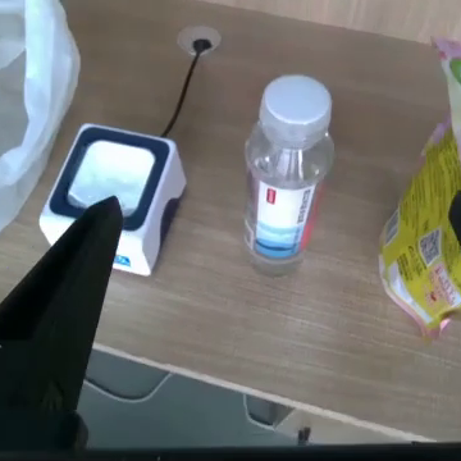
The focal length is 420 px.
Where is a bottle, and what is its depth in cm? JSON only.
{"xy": [291, 147], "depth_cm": 22.6}
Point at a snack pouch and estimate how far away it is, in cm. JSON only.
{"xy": [427, 277], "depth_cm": 29.0}
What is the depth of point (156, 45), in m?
0.504
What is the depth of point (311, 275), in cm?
37.1
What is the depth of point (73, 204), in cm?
34.2
